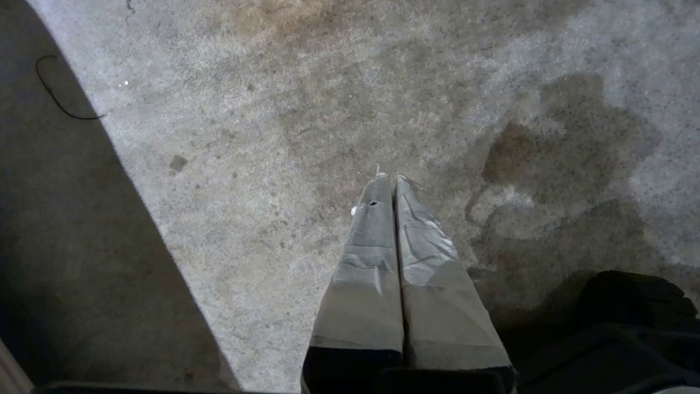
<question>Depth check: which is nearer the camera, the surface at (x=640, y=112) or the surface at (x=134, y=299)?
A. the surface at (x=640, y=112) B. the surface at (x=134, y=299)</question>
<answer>A</answer>
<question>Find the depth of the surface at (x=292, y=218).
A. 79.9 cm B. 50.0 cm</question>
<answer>B</answer>
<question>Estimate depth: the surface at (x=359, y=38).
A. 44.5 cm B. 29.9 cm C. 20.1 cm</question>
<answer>A</answer>
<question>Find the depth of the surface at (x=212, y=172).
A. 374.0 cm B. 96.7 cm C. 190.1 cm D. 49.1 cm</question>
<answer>D</answer>
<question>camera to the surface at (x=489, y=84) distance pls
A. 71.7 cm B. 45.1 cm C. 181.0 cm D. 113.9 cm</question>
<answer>B</answer>
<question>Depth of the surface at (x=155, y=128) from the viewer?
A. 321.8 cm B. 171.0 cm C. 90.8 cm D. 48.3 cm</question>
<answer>D</answer>
